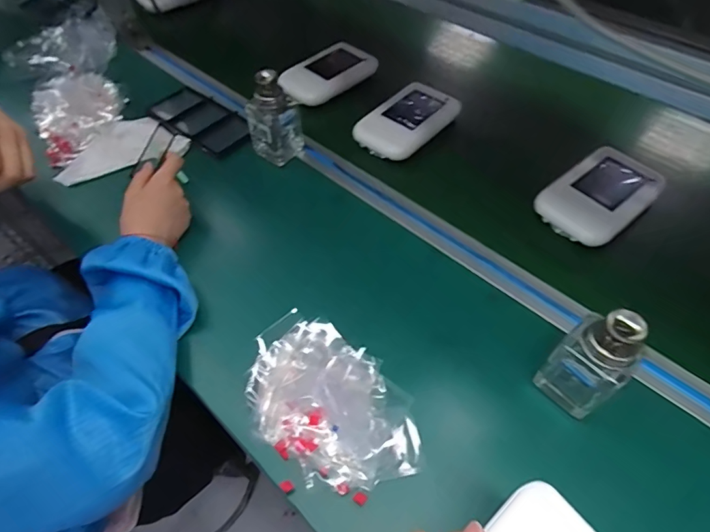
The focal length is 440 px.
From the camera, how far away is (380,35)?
856 millimetres

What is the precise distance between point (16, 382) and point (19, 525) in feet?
0.577

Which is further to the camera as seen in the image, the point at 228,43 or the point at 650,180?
the point at 228,43

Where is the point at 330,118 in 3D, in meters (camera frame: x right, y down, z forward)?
(-0.043, -0.255, 0.763)

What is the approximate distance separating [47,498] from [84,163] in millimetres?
517

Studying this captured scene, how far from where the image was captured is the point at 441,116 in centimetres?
65.1

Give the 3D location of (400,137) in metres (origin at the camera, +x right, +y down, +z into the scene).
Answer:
(0.064, -0.182, 0.625)

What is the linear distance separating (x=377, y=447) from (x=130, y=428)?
0.206 metres

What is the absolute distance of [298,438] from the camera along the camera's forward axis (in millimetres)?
389

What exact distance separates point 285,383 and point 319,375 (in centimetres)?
3.3

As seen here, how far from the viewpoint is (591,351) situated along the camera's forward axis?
0.360m

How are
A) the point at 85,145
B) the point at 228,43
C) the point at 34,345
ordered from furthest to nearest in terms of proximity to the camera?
the point at 228,43 → the point at 85,145 → the point at 34,345

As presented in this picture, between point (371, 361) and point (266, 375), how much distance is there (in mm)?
102

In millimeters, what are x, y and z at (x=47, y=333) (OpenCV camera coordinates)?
(-374, 82, 531)

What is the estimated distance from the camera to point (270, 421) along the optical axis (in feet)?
1.339

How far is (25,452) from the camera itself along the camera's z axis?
29.9cm

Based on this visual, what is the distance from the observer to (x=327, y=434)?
0.397 m

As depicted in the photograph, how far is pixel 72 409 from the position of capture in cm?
34.3

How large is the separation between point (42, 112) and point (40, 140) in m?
0.080

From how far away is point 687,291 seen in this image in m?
0.740

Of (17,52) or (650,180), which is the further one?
(17,52)

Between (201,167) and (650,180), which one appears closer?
(650,180)

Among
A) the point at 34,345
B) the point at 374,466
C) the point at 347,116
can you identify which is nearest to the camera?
the point at 374,466
